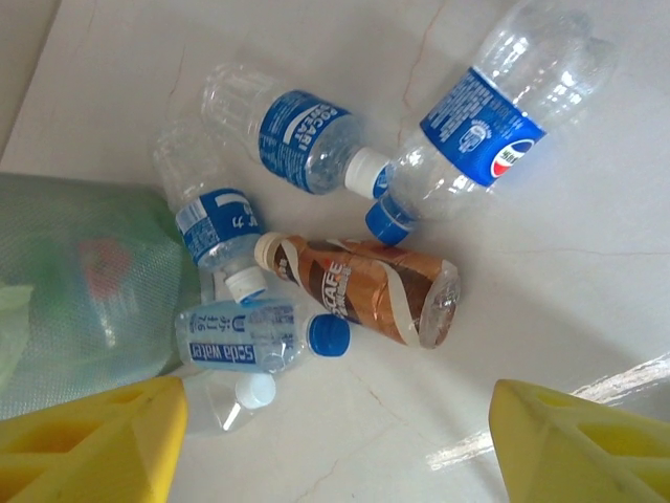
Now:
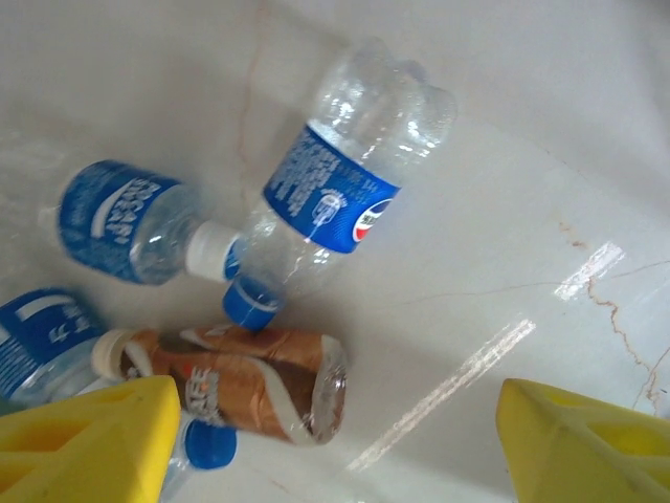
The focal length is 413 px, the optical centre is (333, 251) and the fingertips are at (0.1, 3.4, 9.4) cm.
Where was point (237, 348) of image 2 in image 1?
[369, 254]
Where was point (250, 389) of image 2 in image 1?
[374, 285]
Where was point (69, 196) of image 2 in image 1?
[272, 110]
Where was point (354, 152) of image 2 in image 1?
[508, 91]
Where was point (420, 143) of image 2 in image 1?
[572, 87]
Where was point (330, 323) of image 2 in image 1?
[452, 255]
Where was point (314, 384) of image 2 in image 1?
[428, 291]
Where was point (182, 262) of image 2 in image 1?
[342, 177]
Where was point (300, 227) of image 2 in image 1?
[447, 152]
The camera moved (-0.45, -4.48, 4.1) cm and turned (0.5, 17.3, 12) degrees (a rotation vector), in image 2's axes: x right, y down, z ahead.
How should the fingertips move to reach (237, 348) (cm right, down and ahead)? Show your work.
In image 1: (369, 254)
Lens distortion: small
Corrected for the turn = (369, 254) rotated by (-0.5, -17.3, -12) degrees = (244, 263)
Shift in y = 263 - 348 = -85 px
Pixels from centre = 263 - 251 = 12 px
Depth = (focal length * move down - pixels from centre * move ahead) / shift = (413 * (-4.48) - 12 * 4.1) / (-85) = (-1850.24 - 49.2) / (-85) = -1899.44 / (-85) = 22.3 cm
Right of the camera = (x - centre x) * depth / focal length = (237 - 333) * 22.3 / 413 = -5.2 cm
Down from the camera = (y - centre y) * depth / focal length = (348 - 251) * 22.3 / 413 = 5.2 cm
From the fingertips = (right, down, depth) - fingertips = (-5.2, 5.2, 22.3) - (0.1, 3.4, 9.4) = (-5.3, 1.8, 12.9) cm
Would closing now pinch that exact spot? no
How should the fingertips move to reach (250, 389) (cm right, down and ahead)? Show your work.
In image 1: (374, 285)
Lens distortion: small
Corrected for the turn = (374, 285) rotated by (-0.5, -17.3, -12) degrees = (256, 293)
Shift in y = 293 - 389 = -96 px
Pixels from centre = 293 - 251 = 42 px
Depth = (focal length * move down - pixels from centre * move ahead) / shift = (413 * (-4.48) - 42 * 4.1) / (-96) = (-1850.24 - 172.2) / (-96) = -2022.44 / (-96) = 21.1 cm
Right of the camera = (x - centre x) * depth / focal length = (250 - 333) * 21.1 / 413 = -4.2 cm
Down from the camera = (y - centre y) * depth / focal length = (389 - 251) * 21.1 / 413 = 7.1 cm
From the fingertips = (right, down, depth) - fingertips = (-4.2, 7.1, 21.1) - (0.1, 3.4, 9.4) = (-4.3, 3.7, 11.7) cm
Would closing now pinch that exact spot? no
